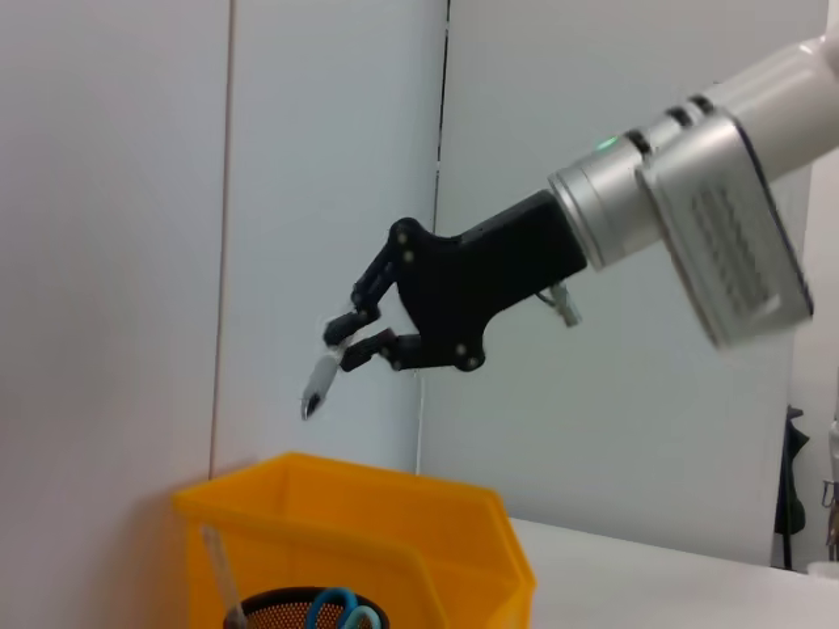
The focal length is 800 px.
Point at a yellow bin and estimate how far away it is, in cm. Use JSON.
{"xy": [441, 543], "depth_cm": 59.1}
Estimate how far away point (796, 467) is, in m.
2.474
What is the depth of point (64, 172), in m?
0.462
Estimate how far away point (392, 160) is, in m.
0.828
